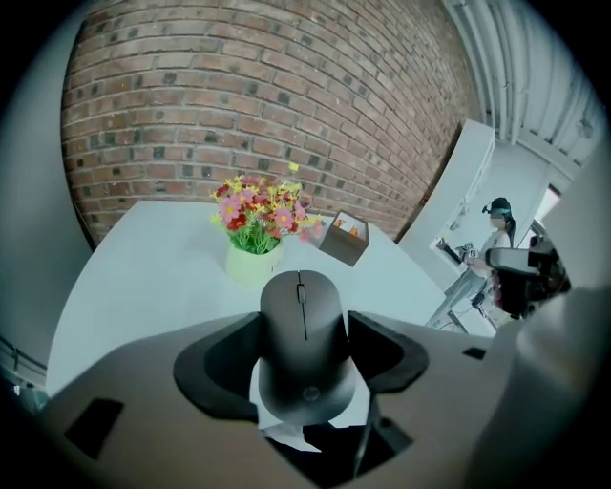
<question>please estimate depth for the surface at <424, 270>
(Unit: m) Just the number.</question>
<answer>1.062</answer>
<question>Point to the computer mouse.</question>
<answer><304, 333></answer>
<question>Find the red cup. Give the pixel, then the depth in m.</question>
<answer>No red cup visible</answer>
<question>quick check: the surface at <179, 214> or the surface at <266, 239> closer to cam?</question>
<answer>surface at <266, 239></answer>
